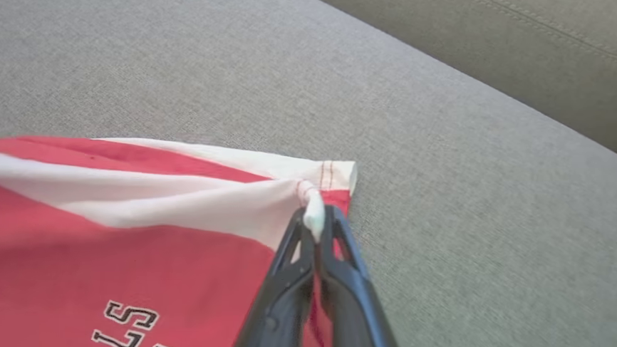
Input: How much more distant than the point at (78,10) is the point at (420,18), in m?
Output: 0.086
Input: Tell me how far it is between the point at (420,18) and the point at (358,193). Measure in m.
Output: 0.265
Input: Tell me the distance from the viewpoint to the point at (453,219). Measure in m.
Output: 0.203
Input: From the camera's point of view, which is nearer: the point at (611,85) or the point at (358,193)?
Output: point at (358,193)
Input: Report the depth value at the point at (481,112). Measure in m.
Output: 0.249
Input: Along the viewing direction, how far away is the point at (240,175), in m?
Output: 0.193
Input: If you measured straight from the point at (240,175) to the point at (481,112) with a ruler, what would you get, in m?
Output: 0.176
